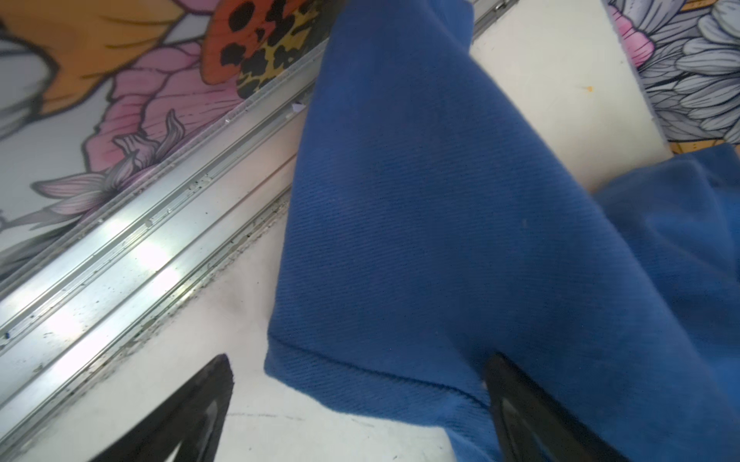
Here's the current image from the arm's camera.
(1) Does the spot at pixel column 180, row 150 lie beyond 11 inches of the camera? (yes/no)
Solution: no
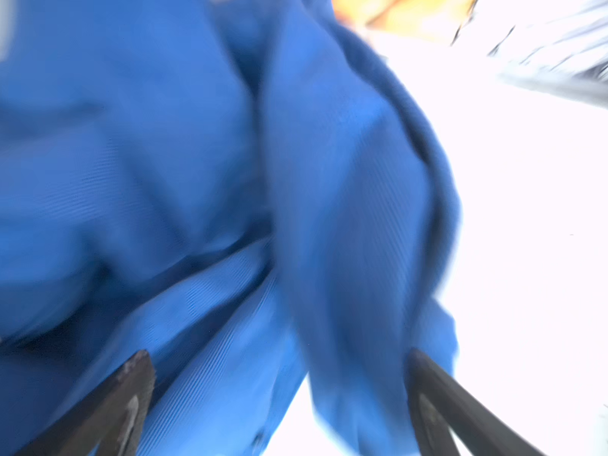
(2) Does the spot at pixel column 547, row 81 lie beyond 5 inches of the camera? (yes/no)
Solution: yes
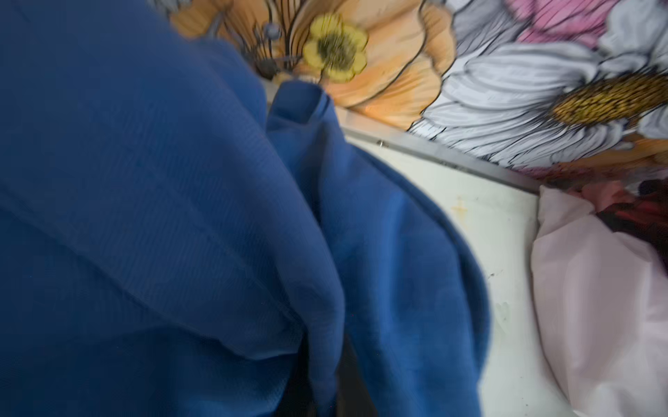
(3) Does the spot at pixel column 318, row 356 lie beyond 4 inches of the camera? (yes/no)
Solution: no
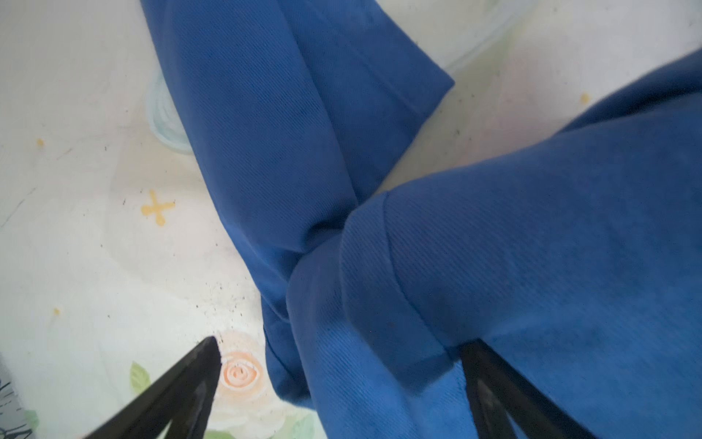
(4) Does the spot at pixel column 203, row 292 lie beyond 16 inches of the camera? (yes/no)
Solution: no
